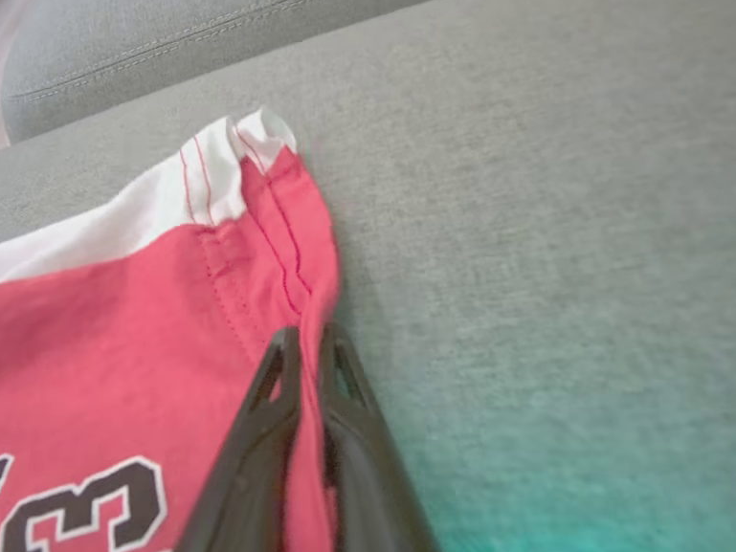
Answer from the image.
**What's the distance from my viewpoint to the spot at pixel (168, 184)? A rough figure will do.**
The photo places the spot at pixel (168, 184) at a depth of 130 mm.

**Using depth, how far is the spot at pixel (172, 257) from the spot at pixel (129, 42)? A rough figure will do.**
The actual distance between the spot at pixel (172, 257) and the spot at pixel (129, 42) is close to 309 mm.

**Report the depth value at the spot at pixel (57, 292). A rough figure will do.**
The spot at pixel (57, 292) lies at roughly 112 mm from the camera.

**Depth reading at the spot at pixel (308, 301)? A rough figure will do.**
Relative to the camera, the spot at pixel (308, 301) sits at a depth of 101 mm.

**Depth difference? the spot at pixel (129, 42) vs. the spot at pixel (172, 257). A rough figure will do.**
The extra depth of the spot at pixel (129, 42) over the spot at pixel (172, 257) is 223 mm.

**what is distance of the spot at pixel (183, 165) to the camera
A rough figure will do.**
Relative to the camera, the spot at pixel (183, 165) sits at a depth of 132 mm.

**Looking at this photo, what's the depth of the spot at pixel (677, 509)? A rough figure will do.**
Judging by eye, the spot at pixel (677, 509) is 82 mm from the camera.

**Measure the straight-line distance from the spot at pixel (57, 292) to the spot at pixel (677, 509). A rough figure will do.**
The direct distance between the spot at pixel (57, 292) and the spot at pixel (677, 509) works out to 139 mm.

